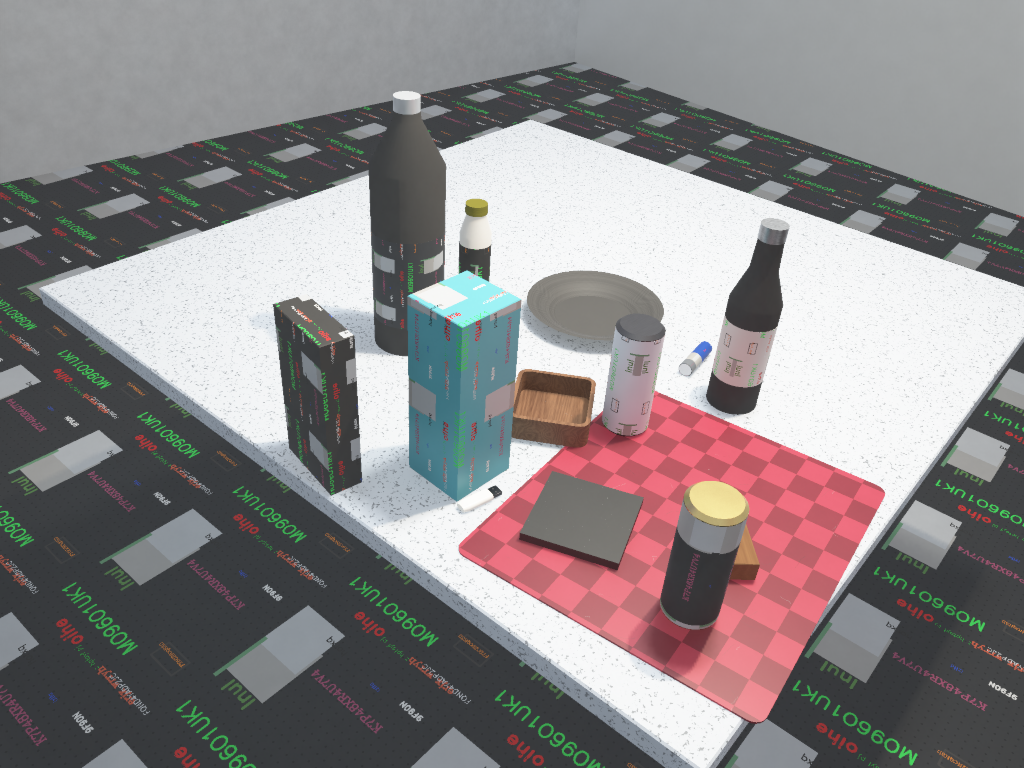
Report the point-to-point distance between the box @ (461, 381) and the surface at (462, 296). Round it.
Approx. 8 centimeters
Would the bottle @ (475, 240) be farther from the viewpoint than the box @ (461, 381)?
Yep
Which would the camera see as farther away: the surface at (462, 296) or the surface at (1004, 325)?
The surface at (1004, 325)
